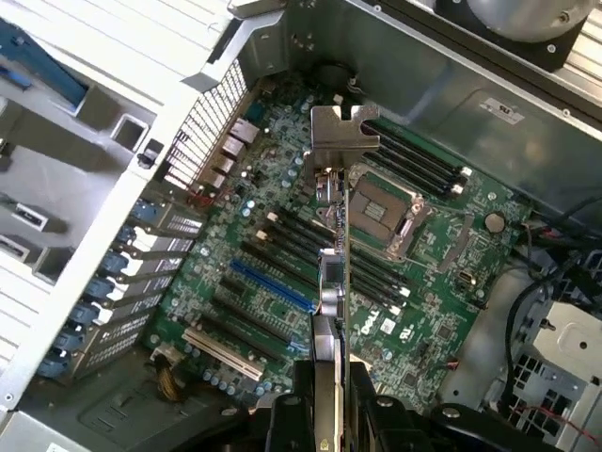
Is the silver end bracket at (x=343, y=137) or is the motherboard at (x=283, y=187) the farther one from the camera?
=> the motherboard
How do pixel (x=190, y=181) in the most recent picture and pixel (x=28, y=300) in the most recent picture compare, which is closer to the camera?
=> pixel (x=190, y=181) in the most recent picture
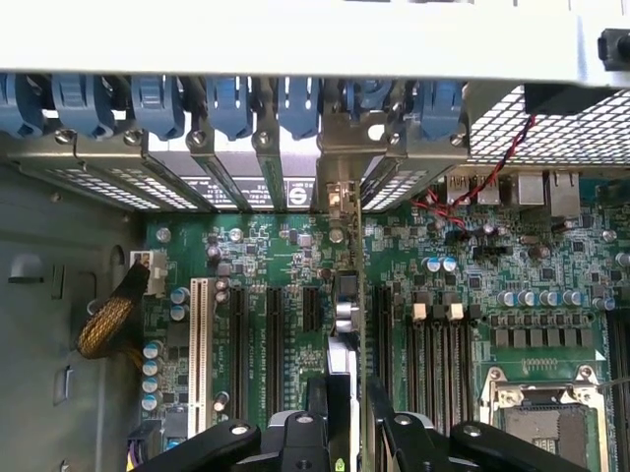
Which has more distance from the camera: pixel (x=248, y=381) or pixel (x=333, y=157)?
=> pixel (x=248, y=381)
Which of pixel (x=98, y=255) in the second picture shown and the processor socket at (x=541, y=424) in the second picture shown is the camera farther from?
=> the processor socket at (x=541, y=424) in the second picture shown
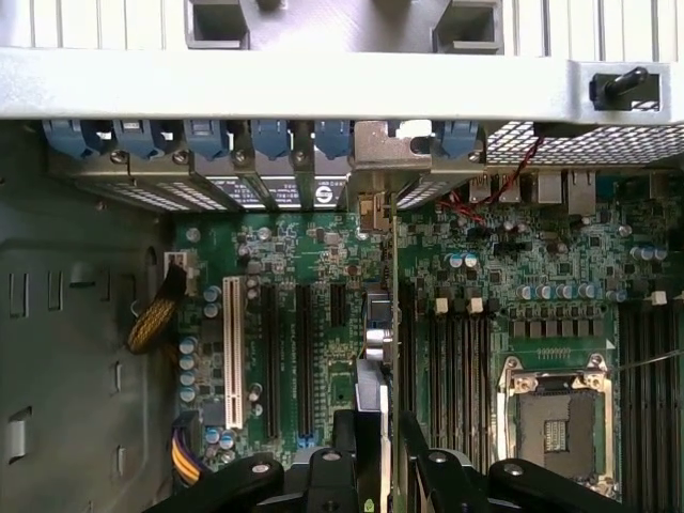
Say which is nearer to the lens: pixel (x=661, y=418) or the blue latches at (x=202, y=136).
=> the blue latches at (x=202, y=136)
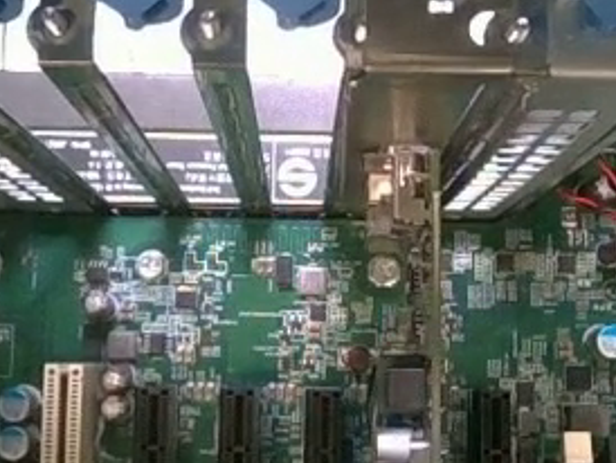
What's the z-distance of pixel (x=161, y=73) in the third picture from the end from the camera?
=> 8 centimetres
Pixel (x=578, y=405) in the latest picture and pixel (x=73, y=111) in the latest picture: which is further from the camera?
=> pixel (x=578, y=405) in the latest picture
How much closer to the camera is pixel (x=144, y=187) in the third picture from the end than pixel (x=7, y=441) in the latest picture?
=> 5 centimetres
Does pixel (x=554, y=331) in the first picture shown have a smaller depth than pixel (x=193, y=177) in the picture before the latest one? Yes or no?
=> no
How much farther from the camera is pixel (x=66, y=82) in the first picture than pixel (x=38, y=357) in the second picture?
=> 20 centimetres
